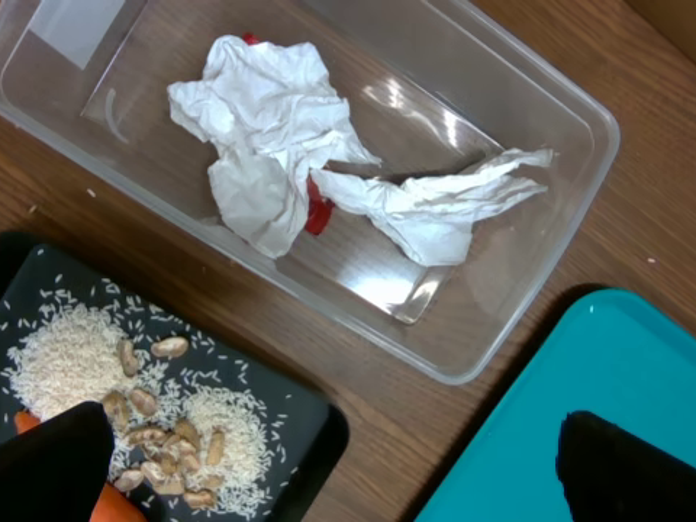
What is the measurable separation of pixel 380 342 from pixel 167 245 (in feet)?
0.56

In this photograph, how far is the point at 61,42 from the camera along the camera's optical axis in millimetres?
269

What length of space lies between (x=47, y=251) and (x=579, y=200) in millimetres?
351

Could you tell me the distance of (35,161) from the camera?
324 millimetres

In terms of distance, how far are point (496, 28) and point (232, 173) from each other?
0.18 metres

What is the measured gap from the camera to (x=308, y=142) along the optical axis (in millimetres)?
308

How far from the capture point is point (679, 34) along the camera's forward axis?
1.225 feet

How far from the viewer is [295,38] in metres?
0.34

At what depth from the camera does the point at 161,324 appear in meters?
0.34

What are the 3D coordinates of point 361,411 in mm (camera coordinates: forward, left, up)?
(368, -10, -117)

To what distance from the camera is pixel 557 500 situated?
39.6 cm

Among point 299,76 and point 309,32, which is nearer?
point 299,76

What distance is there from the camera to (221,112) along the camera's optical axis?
30.0cm

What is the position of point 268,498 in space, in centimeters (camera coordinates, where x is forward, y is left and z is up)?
(35.7, 6.1, -18.2)

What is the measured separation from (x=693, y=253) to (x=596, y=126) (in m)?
0.21

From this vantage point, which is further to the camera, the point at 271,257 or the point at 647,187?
the point at 647,187

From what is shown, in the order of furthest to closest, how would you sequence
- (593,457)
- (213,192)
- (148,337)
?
1. (148,337)
2. (213,192)
3. (593,457)

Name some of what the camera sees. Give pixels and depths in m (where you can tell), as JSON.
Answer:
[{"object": "red wrapper", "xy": [319, 216], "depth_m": 0.320}, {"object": "carrot", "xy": [110, 506]}]
